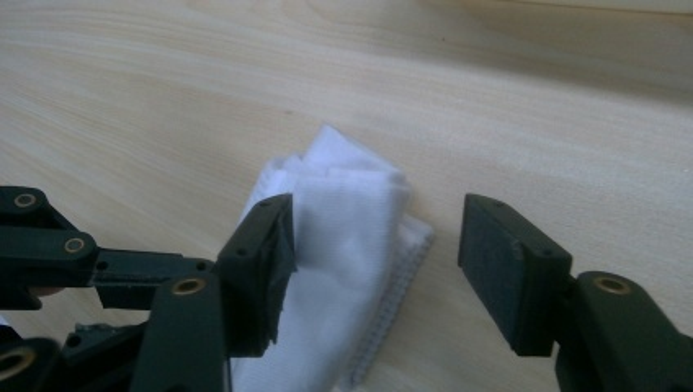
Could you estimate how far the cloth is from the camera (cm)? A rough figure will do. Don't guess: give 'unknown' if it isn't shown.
9 centimetres

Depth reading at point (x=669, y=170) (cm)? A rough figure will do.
11 centimetres

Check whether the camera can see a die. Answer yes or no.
No

